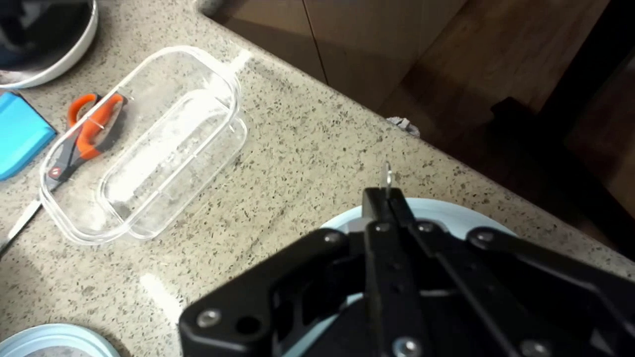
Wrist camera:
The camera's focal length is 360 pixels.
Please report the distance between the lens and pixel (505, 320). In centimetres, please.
~7.6 cm

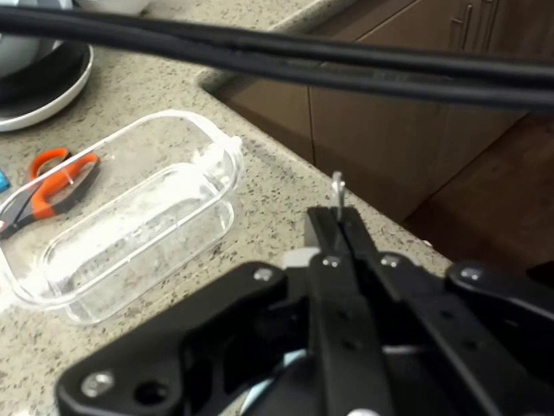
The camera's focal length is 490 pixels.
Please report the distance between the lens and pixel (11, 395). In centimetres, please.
~34.0 cm

